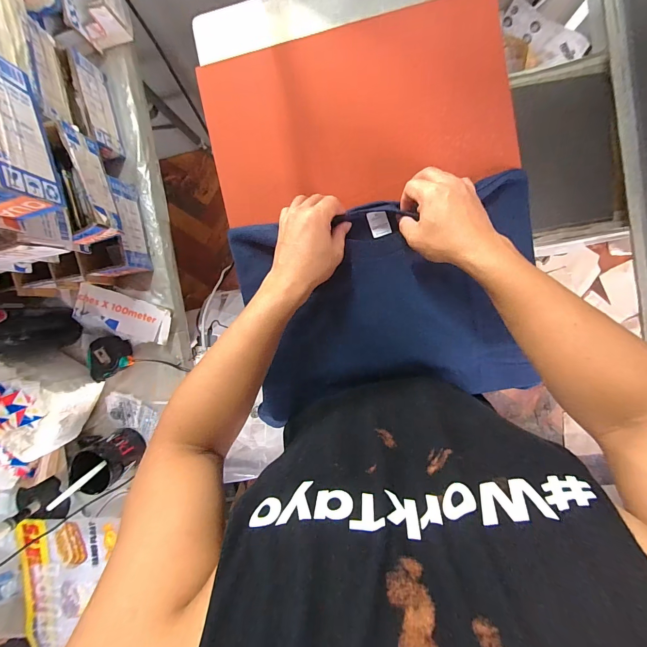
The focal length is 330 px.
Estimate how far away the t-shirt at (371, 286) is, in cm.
46.1
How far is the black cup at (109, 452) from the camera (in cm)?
61.5
